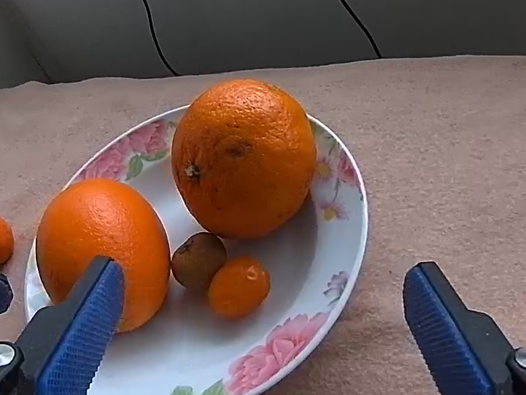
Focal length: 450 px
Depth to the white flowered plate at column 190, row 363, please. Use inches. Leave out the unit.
7
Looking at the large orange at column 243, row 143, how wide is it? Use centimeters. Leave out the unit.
6
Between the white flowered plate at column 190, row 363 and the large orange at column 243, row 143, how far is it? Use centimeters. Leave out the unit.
10
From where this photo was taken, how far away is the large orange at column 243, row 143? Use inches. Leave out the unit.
7
